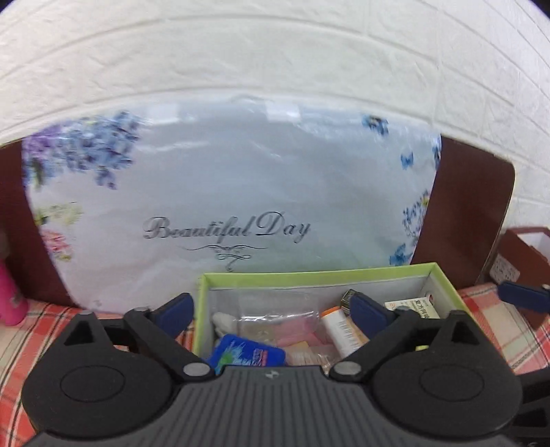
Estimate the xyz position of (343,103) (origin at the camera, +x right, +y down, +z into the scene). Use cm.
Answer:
(7.2, -12.9, 22.6)

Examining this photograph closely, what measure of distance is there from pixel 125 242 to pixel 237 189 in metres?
0.14

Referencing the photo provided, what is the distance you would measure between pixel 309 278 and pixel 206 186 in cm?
13.8

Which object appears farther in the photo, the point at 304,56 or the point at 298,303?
the point at 298,303

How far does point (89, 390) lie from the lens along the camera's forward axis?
0.136 ft

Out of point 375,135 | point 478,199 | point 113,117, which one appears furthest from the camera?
point 478,199

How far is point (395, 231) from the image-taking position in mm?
283

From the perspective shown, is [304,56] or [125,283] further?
[125,283]

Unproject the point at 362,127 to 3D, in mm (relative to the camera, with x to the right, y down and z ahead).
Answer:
(88, -101, 219)

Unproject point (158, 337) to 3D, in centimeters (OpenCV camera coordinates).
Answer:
(-3.8, 3.5, 7.5)

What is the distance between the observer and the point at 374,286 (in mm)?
276

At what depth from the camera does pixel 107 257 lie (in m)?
0.26

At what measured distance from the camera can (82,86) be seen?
0.18 meters

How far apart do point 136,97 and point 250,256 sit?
0.673ft

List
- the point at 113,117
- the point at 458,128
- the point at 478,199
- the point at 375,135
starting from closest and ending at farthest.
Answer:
1. the point at 113,117
2. the point at 375,135
3. the point at 458,128
4. the point at 478,199

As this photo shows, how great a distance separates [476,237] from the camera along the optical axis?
1.028 ft

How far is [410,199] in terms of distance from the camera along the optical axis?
264 millimetres

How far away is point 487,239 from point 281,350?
0.39 meters

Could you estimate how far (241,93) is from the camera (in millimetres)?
211

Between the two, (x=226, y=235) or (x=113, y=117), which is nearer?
(x=113, y=117)

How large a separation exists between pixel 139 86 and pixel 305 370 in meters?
0.26

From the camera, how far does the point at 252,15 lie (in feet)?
0.57

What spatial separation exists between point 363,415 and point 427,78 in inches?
12.48
